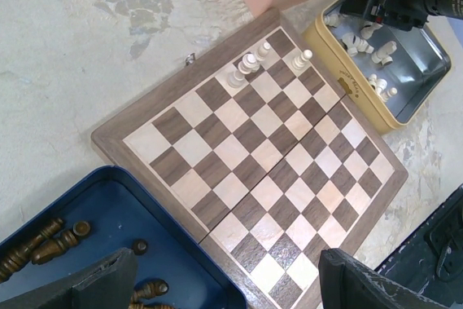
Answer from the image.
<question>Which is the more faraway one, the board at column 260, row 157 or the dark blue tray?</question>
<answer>The board, by depth.</answer>
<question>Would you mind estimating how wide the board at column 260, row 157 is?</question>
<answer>It's about 11.1 in across.</answer>
